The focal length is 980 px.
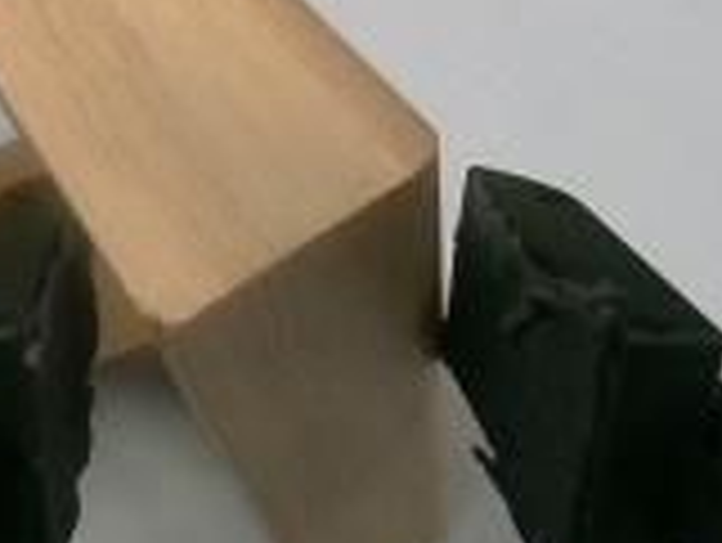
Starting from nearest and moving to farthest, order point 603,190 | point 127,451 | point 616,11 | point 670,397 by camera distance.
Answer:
point 670,397 < point 127,451 < point 603,190 < point 616,11

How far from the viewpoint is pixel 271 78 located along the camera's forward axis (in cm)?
8.6

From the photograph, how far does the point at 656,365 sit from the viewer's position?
76 mm

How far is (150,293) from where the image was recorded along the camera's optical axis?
7.5 cm

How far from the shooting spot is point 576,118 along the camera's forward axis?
0.250m

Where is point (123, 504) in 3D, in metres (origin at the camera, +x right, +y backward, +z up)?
(-0.046, -0.185, -0.045)

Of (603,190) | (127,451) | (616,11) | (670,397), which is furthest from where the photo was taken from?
(616,11)

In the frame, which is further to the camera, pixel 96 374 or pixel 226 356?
pixel 96 374

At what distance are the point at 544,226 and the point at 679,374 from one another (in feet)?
0.068

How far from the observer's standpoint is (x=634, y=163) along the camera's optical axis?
243 mm

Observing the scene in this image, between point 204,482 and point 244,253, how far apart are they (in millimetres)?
121

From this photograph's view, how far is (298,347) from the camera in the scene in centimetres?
8.6

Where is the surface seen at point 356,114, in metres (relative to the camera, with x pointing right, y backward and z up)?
(-0.001, -0.084, 0.013)

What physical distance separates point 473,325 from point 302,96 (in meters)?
0.029

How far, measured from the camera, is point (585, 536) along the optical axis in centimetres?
8.2

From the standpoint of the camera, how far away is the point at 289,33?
0.291 ft

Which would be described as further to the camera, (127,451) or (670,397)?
(127,451)

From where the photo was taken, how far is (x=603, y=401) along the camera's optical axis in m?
0.078

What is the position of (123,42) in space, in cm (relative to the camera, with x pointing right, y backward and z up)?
(-2.2, -8.9, 2.2)

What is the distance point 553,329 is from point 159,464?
4.90 inches

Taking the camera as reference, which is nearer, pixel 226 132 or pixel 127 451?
pixel 226 132

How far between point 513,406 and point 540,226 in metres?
0.016
